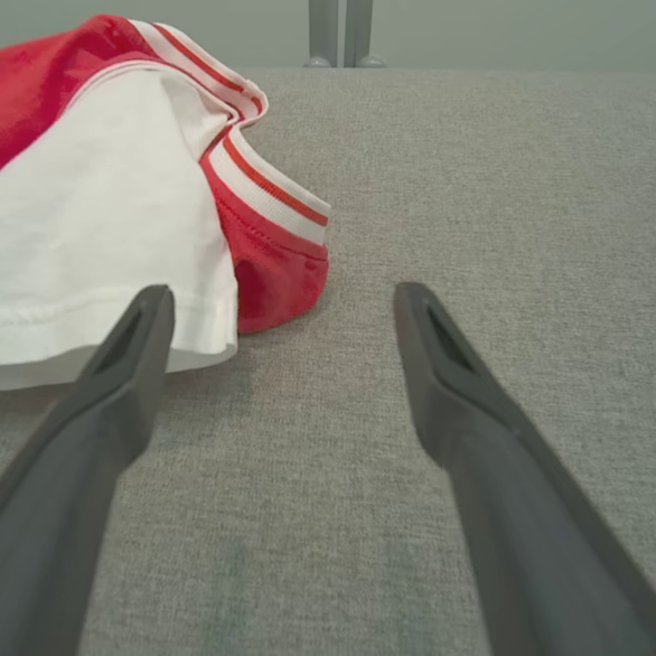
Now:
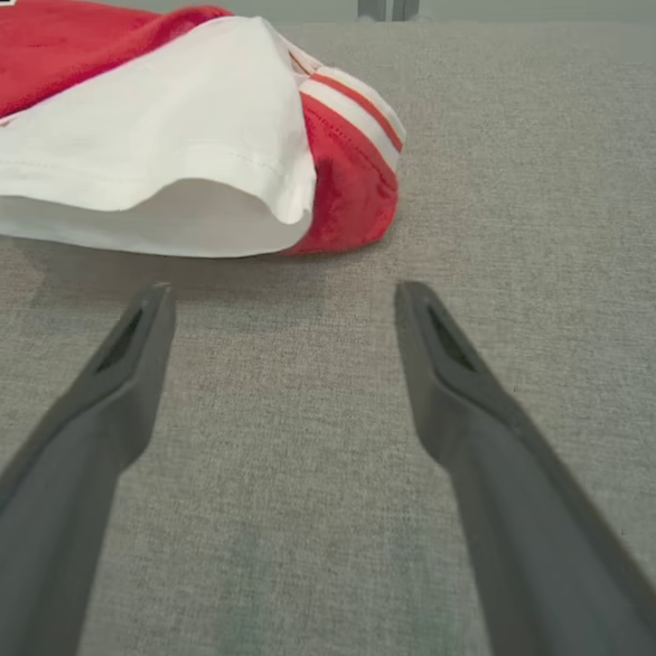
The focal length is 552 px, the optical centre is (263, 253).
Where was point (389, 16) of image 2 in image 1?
[340, 59]
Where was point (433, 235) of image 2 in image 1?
[365, 300]
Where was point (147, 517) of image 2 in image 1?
hidden
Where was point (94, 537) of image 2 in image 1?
on the gripper
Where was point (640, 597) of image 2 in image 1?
on the gripper
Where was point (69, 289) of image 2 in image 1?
out of view
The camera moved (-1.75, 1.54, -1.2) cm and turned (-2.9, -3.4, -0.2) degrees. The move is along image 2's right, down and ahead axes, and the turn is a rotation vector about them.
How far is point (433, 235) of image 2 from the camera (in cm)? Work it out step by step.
Match in image 1: (365, 300)
Lens distortion: small
With the camera's turn undone = (365, 300) rotated by (2.9, 3.4, 0.2) degrees = (399, 273)
Disparity in y = 273 - 235 = 38 px
Pixels from centre = 273 - 253 = 20 px
Depth = (focal length * move down - pixels from centre * move ahead) / disparity = (552 * 1.54 - 20 * (-1.2)) / 38 = (850.08 - (-24)) / 38 = 874.08 / 38 = 23.0 cm
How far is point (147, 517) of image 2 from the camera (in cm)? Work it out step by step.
Match in image 1: hidden, so can't triangulate
Depth by eye ~ 17.4 cm
